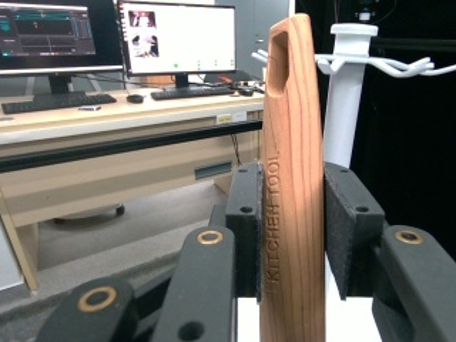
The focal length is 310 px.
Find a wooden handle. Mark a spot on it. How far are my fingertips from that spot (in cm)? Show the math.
Where the fingertips would meet: pixel (284, 191), depth ≈ 11.4 cm
Wooden handle: pixel (292, 304), depth ≈ 9.1 cm
Forward = object depth - fingertip depth = 9.1 - 11.4 = -2.3 cm
Right of the fingertips ≈ 0.1 cm
Down from the fingertips ≈ 3.2 cm
Distance = √(forward² + right² + down²) = √((-2.3)² + 0.1² + 3.2²) = 3.9 cm
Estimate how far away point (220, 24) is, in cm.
169.2
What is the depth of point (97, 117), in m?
1.238
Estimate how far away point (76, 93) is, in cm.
154.9
